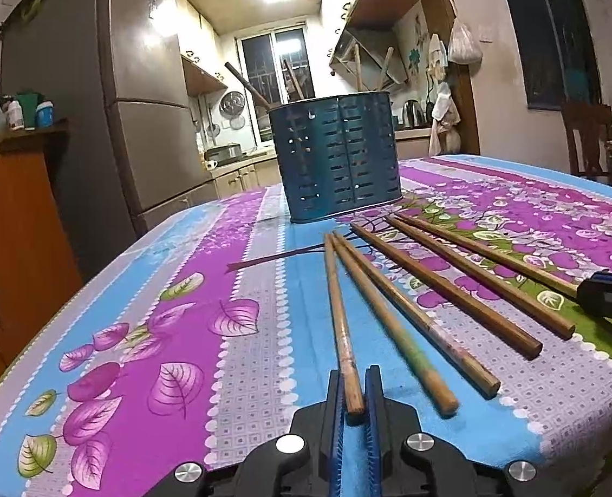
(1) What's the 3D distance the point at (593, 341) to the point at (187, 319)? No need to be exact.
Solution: Looks like 253 mm.
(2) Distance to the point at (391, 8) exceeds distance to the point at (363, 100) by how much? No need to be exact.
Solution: It's 1373 mm deeper.
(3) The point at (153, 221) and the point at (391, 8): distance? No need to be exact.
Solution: ~1952 mm
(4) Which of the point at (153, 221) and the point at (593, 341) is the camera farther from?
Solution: That's the point at (153, 221).
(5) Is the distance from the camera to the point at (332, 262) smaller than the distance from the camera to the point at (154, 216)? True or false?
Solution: True.
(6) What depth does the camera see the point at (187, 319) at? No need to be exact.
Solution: The depth is 230 mm.
